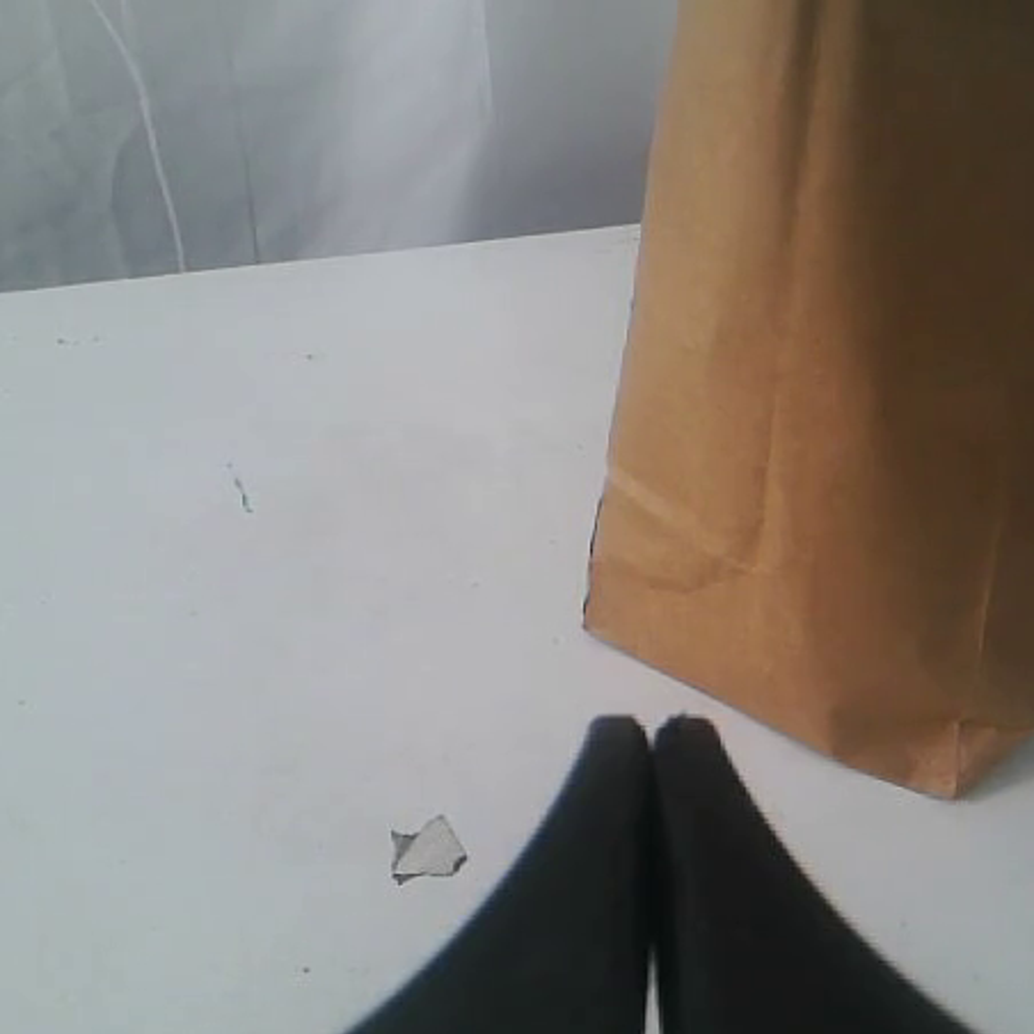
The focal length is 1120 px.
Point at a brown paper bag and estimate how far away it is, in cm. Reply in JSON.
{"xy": [939, 392], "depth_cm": 27.3}
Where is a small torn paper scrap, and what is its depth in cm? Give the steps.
Location: (426, 852)
Edge pixels: (391, 862), (459, 841)
Size in pixels = sqrt((459 - 391)**2 + (862 - 841)**2) = 71 px
Physical size ~ 1.9 cm
Depth = focal length * physical size / size in pixels = 1120 * 1.9 / 71 = 30.0 cm
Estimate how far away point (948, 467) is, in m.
0.285
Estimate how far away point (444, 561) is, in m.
0.435
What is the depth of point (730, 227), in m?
0.283
